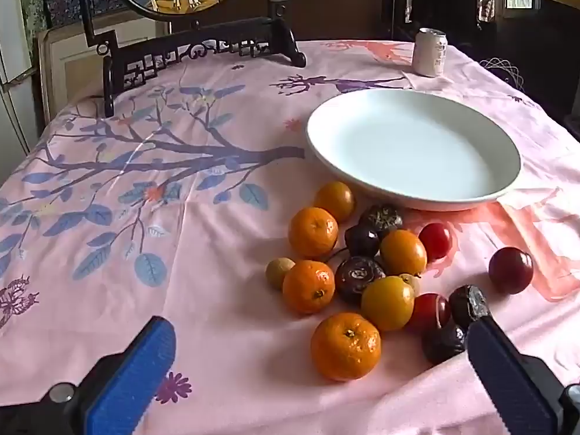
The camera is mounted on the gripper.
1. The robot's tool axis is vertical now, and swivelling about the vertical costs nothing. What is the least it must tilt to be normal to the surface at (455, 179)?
Approx. 1 degree.
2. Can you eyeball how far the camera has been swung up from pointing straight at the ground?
Approx. 47 degrees.
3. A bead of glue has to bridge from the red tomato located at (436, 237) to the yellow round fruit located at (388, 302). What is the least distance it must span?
Approx. 64 mm.
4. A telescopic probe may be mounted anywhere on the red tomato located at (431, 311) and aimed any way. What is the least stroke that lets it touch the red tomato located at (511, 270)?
Approx. 58 mm.
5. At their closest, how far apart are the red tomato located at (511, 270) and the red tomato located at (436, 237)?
Approx. 36 mm.
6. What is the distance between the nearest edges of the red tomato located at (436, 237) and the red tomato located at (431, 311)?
Approx. 52 mm.
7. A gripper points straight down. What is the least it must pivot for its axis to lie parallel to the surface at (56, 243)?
Approx. 90 degrees.
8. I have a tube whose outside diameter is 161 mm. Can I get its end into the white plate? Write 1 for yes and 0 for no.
1
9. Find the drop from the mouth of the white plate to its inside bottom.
Approx. 29 mm.
